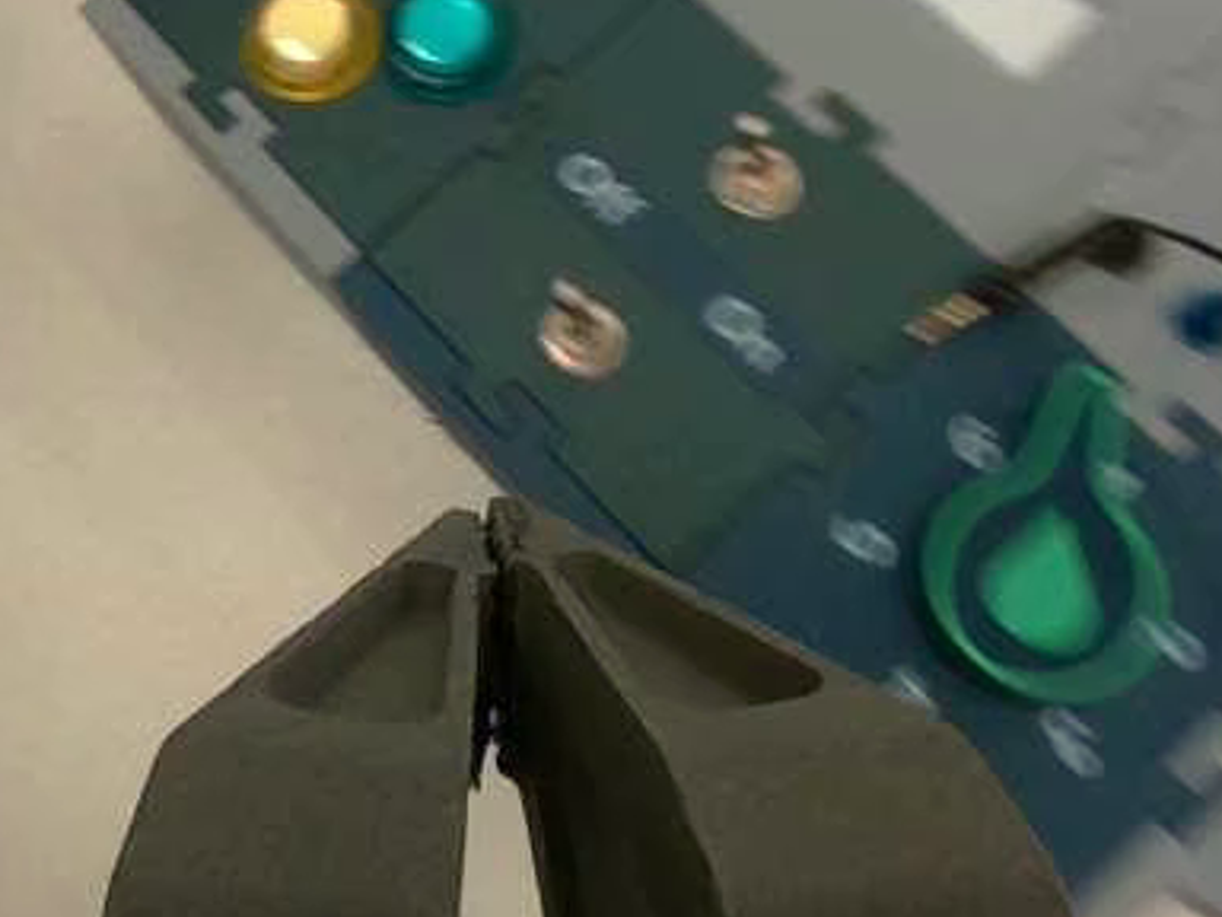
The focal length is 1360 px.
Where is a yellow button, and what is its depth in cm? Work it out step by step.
Position in the image: (310, 52)
Edges: (246, 39), (377, 39)
Apparent span = 377 - 246 = 131 px
True span: about 3.1 cm
Depth = focal length * true span / apparent span = 1360 * 3.1 / 131 = 32.2 cm
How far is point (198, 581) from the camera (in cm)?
38.4
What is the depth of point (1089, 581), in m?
0.257
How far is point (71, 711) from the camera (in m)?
0.380
